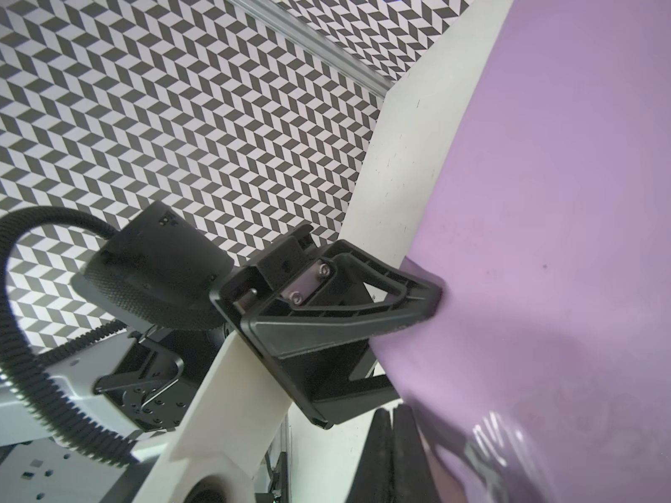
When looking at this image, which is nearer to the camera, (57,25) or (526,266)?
(526,266)

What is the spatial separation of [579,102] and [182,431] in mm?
160

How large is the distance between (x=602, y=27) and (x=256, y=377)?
0.17m

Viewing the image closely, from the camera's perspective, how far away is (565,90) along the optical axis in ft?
0.23

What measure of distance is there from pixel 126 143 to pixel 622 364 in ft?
2.47

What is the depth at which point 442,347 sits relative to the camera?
0.09m

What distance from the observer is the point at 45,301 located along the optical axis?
0.62m

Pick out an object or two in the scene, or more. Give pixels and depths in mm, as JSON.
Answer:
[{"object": "paper", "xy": [608, 217], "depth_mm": 51}]

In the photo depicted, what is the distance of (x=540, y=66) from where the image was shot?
0.260 feet

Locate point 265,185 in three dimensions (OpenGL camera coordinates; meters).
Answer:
(-0.159, 0.144, -0.682)

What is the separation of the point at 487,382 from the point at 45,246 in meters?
0.80

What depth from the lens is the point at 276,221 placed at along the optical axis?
0.71 metres

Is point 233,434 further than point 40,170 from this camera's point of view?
No

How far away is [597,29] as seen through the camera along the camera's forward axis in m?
0.07

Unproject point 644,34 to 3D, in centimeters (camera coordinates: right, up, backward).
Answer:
(6.9, 4.5, -5.5)

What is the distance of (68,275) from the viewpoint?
2.035 feet

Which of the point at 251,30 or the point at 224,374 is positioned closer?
the point at 224,374

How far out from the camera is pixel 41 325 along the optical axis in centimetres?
63.1
